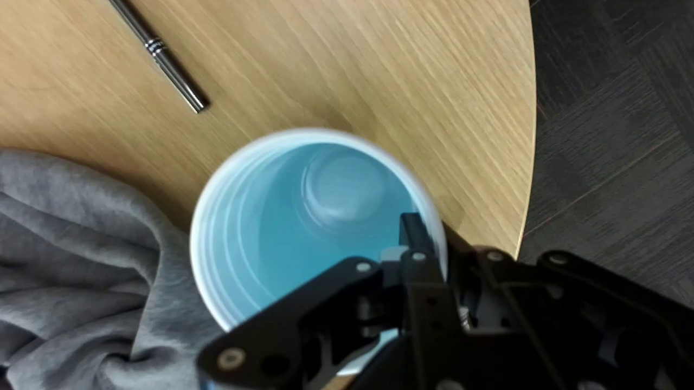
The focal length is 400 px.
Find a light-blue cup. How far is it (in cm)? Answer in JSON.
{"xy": [309, 194], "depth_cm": 24.6}
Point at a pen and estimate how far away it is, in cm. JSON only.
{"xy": [153, 42], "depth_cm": 25.3}
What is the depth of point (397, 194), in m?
0.24
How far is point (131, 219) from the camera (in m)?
0.26
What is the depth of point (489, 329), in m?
0.10
